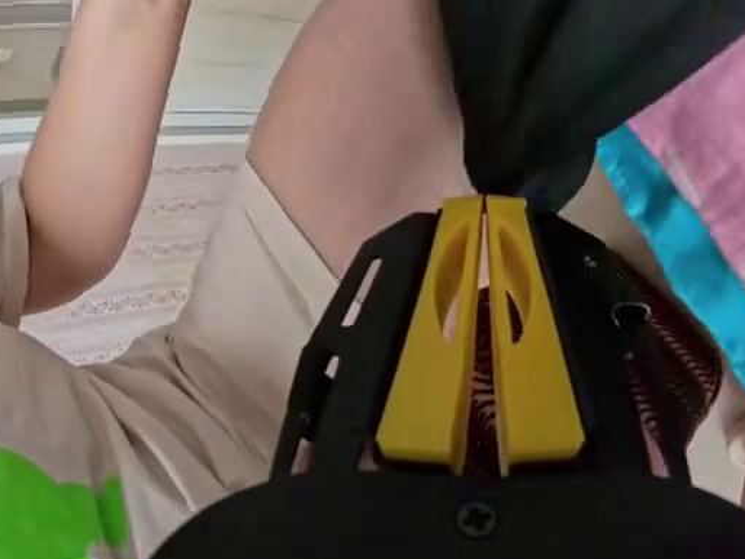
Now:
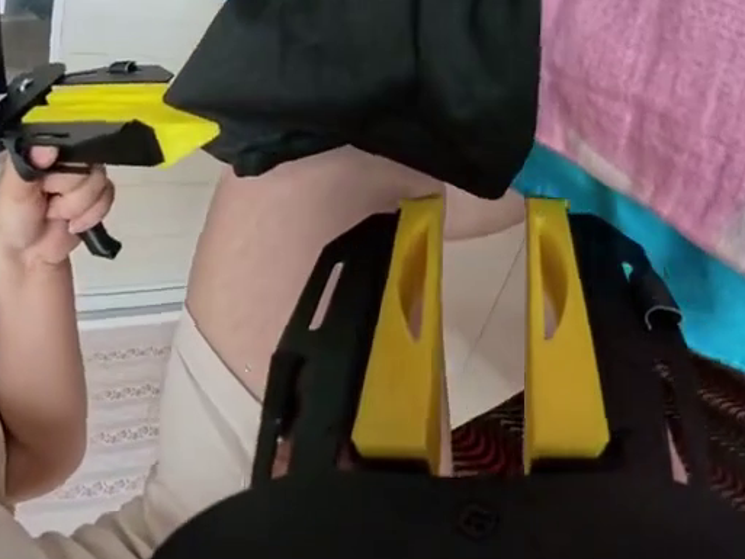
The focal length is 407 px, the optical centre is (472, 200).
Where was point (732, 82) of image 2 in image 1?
out of view
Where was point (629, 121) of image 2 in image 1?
[722, 172]
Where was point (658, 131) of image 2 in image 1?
[739, 190]
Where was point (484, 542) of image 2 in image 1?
on the gripper
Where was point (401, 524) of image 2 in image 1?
on the gripper
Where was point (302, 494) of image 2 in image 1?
on the gripper
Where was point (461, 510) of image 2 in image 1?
on the gripper
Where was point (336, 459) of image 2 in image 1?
on the gripper
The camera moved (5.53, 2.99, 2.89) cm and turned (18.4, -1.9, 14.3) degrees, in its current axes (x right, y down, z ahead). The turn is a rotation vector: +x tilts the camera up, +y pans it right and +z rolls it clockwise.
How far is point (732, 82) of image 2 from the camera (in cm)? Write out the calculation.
Same point in image 1: out of view, so can't triangulate
Estimated depth ≈ 7.2 cm
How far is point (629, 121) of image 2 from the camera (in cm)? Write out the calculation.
Same point in image 1: (722, 172)
Lens distortion: too large to triangulate
Estimated depth ≈ 10.3 cm
